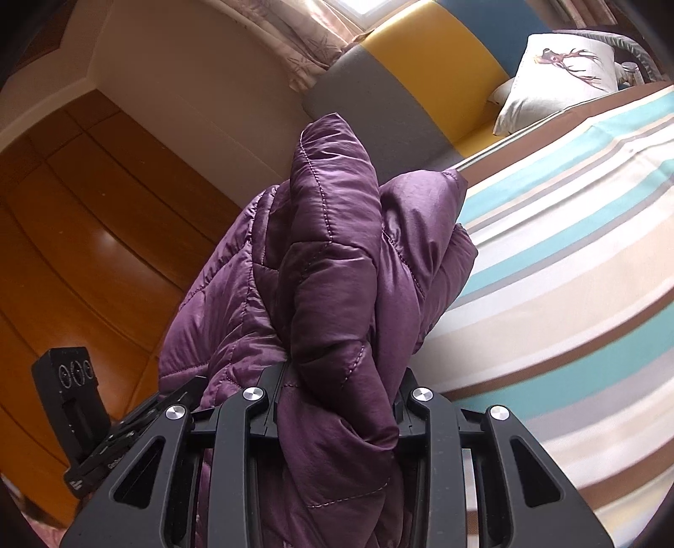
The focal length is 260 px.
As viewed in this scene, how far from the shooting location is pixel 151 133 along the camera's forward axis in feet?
4.396

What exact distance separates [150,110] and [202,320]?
83.03 inches

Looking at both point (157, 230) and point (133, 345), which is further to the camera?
point (157, 230)

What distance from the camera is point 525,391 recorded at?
103 millimetres

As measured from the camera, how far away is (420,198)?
0.118 metres

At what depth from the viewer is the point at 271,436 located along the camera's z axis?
0.066 metres

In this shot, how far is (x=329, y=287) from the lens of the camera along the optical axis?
8.4 cm

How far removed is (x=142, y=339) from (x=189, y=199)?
952mm

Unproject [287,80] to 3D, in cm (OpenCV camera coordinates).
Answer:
(-25.2, -104.9, 103.5)

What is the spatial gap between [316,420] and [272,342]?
44 millimetres

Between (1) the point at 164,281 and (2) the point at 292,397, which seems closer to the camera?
(2) the point at 292,397

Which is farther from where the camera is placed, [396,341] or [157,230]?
[157,230]

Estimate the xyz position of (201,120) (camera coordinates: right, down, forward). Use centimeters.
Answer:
(-88.0, -105.6, 128.2)

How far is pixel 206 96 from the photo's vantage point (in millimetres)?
1147

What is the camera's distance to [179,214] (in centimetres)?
137.7

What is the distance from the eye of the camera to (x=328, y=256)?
0.286 feet

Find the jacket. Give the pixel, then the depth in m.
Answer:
[328, 236], 0.088 m

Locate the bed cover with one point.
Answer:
(568, 274)

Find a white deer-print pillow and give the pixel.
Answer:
[560, 71]

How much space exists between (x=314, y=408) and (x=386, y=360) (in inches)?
1.11
